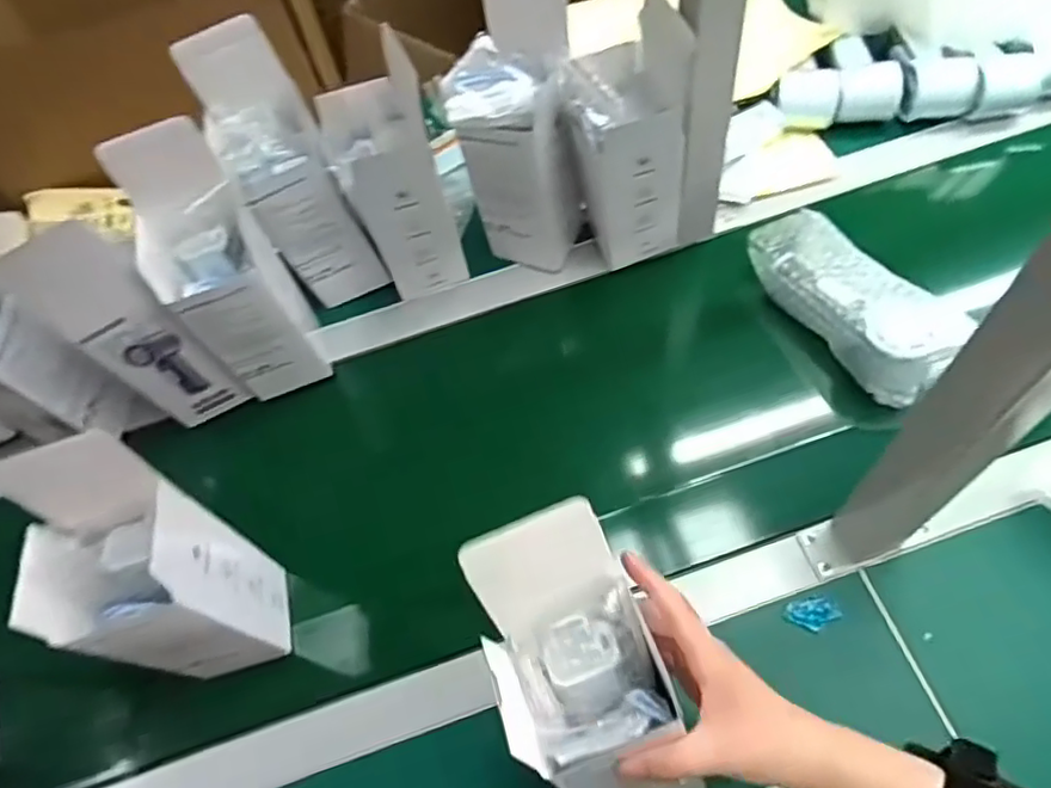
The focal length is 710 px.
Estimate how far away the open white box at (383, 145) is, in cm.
62.3
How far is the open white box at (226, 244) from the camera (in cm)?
58.0
